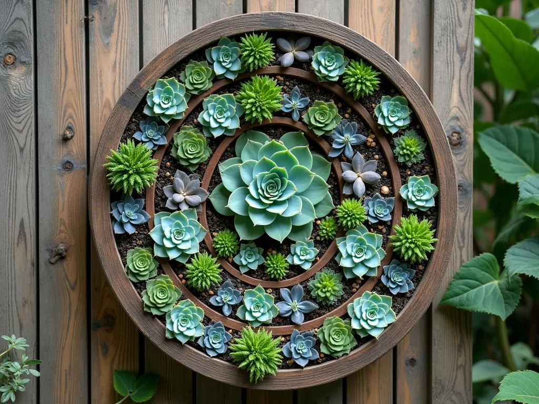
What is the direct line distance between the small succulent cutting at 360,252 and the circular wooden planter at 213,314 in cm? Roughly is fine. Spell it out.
Twenty-five centimetres
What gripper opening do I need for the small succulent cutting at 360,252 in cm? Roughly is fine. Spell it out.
Eight centimetres
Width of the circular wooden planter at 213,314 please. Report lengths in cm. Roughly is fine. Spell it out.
Sixty centimetres
